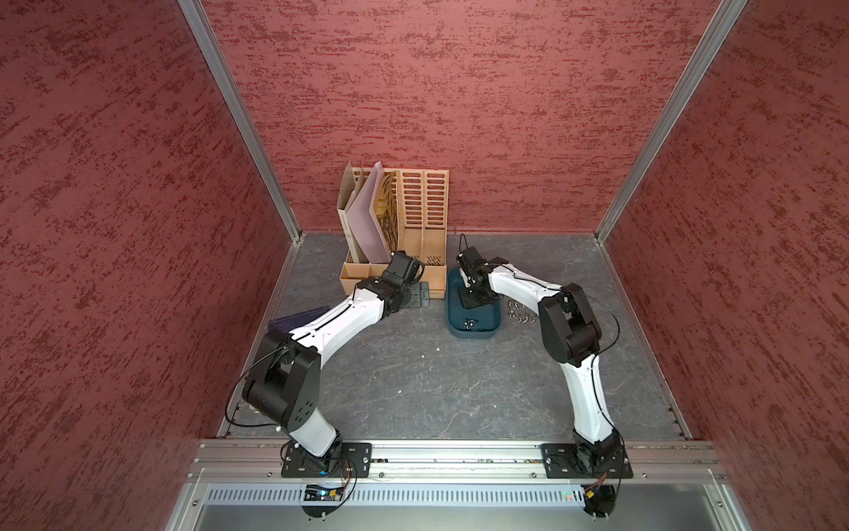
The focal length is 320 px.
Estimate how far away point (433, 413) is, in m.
0.827
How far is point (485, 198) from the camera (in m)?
1.148
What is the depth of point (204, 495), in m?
0.716
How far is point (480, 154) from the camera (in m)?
1.008
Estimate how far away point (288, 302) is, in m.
1.044
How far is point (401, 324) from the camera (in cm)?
98.9
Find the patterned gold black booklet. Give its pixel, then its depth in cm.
(386, 209), 102.9 cm
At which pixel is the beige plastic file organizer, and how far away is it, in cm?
(411, 207), 117.4 cm
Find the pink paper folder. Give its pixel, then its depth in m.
(371, 240), 1.024 m
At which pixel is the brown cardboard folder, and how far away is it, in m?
(349, 184), 0.985 m
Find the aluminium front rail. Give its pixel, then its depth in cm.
(391, 459), 77.3 cm
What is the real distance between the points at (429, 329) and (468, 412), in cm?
25.9
